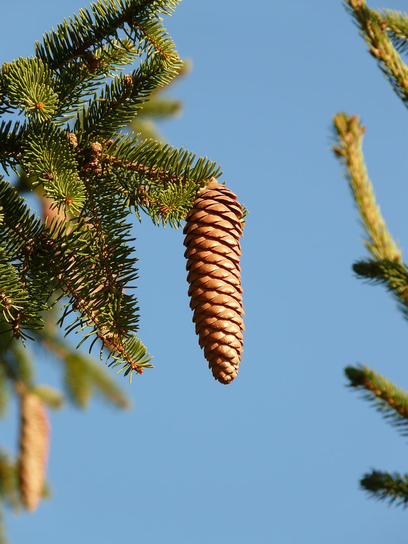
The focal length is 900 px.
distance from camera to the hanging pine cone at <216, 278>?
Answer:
~0.569 m
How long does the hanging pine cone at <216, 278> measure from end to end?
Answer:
~0.128 m
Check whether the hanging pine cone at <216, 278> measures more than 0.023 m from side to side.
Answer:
yes
